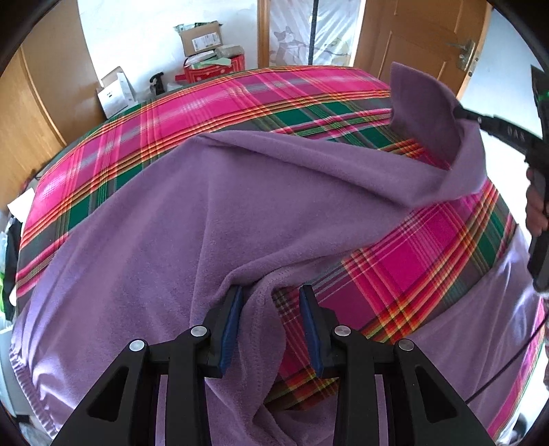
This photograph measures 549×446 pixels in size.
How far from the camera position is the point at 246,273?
0.408ft

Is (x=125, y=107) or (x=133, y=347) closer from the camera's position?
(x=133, y=347)

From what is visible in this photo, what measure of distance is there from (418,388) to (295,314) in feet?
0.31

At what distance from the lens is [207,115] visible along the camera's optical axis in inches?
9.23

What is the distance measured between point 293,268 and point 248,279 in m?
0.03

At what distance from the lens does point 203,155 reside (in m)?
0.18

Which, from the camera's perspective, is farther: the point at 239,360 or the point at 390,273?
the point at 390,273

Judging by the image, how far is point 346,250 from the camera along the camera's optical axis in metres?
0.15

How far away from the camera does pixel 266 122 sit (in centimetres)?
22.6

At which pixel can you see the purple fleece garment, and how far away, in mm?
[178, 219], 150 mm

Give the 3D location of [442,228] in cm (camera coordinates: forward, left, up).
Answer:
(16.5, -17.1, 0.8)

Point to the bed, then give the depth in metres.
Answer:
[212, 99], 0.254 metres

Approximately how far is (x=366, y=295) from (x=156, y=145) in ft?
0.87

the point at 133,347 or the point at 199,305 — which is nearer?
the point at 133,347

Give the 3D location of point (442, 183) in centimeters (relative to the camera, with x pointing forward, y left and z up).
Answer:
(16.8, -18.0, 5.6)

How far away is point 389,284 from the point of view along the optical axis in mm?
141

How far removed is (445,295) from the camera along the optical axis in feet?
0.44

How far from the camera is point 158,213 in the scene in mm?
150

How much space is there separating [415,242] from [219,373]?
0.584 ft
